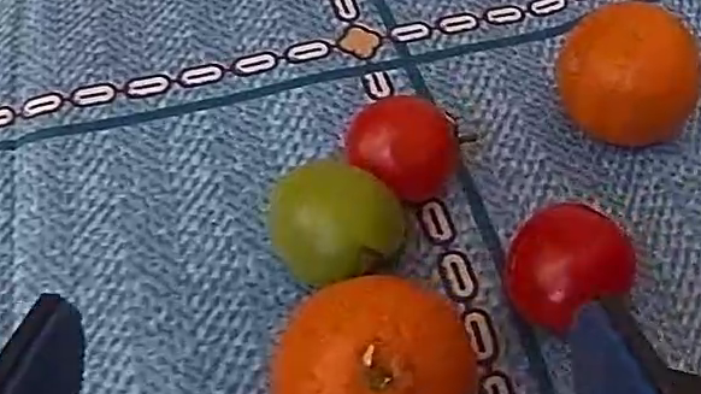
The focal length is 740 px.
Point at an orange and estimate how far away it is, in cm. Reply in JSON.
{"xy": [373, 366], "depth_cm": 12.1}
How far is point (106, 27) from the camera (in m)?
0.22
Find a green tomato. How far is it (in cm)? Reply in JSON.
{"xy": [333, 215], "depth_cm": 15.3}
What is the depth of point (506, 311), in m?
0.16
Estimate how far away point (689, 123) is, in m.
0.19
